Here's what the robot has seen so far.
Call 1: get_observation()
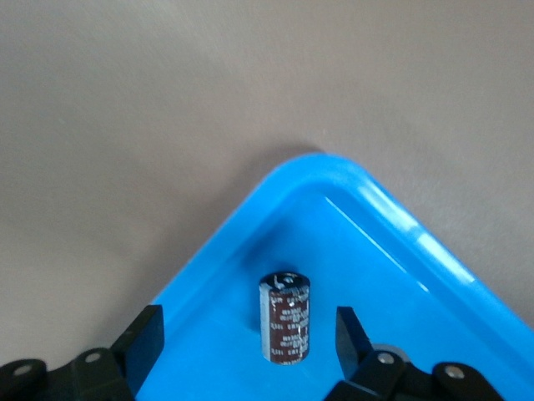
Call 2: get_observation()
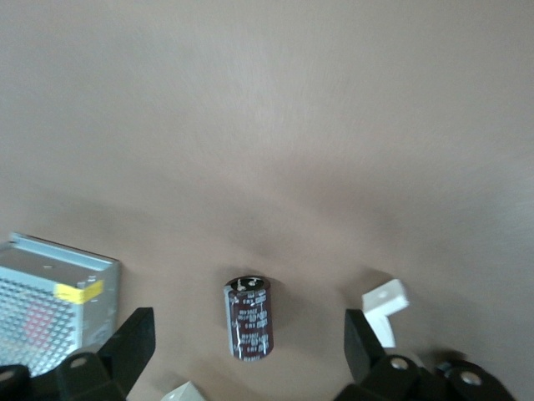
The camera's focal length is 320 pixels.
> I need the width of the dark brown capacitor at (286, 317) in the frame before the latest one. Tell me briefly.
About 27 mm across.
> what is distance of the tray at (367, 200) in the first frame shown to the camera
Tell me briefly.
Looks like 164 mm.
